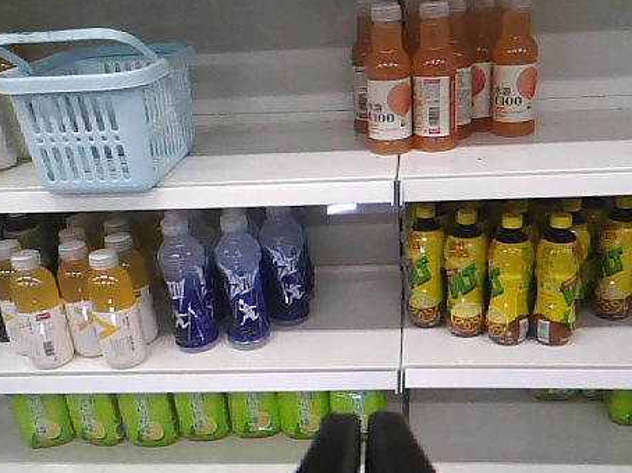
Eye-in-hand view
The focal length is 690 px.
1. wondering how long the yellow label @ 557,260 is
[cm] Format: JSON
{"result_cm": 11.8}
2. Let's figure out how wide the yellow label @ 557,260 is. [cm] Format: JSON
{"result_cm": 5.7}
